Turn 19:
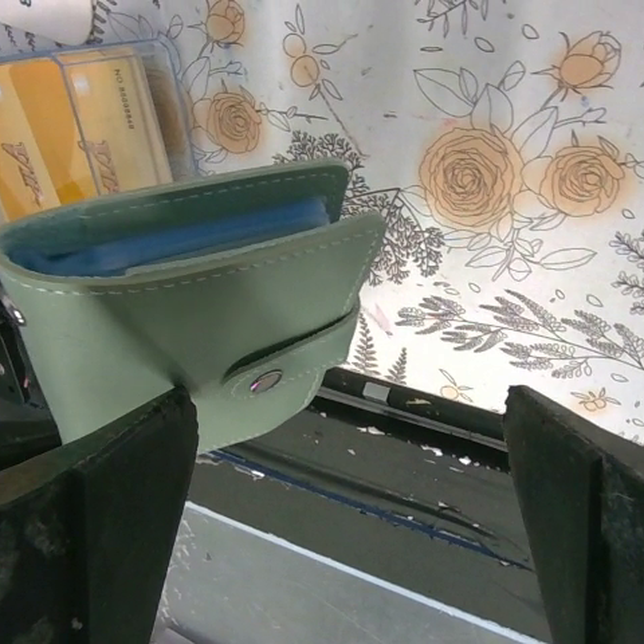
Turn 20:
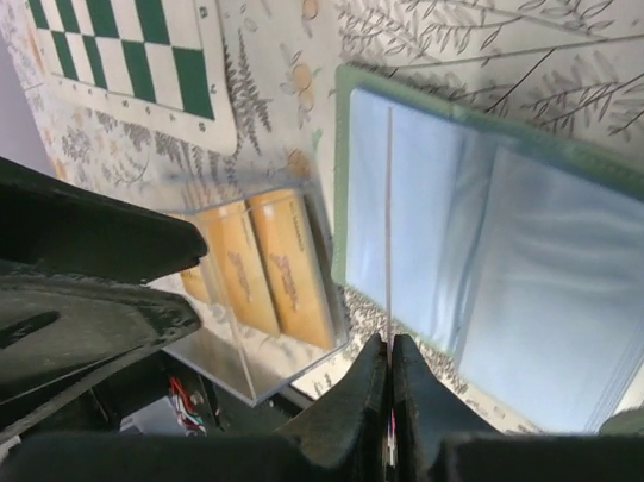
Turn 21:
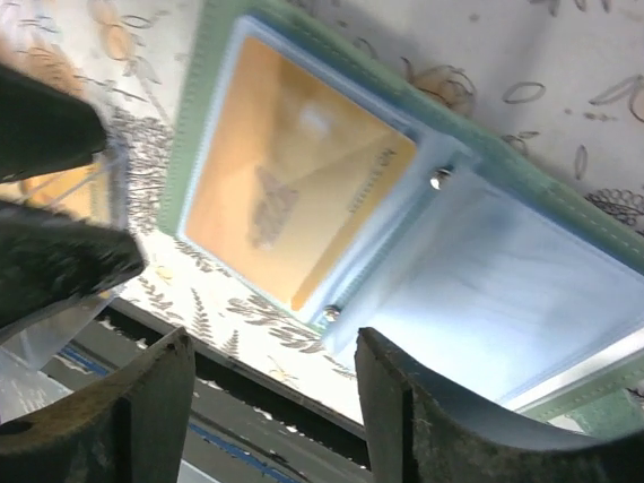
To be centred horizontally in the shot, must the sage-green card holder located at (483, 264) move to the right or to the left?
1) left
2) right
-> 1) left
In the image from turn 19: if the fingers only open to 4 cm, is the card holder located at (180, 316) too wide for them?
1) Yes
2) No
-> 1) Yes
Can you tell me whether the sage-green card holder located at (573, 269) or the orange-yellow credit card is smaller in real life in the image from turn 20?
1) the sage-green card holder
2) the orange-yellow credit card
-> 2) the orange-yellow credit card
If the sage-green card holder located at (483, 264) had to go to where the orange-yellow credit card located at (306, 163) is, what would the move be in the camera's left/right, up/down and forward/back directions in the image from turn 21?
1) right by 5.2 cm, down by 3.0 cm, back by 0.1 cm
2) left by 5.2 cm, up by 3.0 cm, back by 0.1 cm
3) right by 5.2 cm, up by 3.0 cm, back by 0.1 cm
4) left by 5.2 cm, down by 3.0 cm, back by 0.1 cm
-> 2) left by 5.2 cm, up by 3.0 cm, back by 0.1 cm
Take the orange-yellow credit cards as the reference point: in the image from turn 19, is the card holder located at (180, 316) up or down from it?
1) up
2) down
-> 2) down
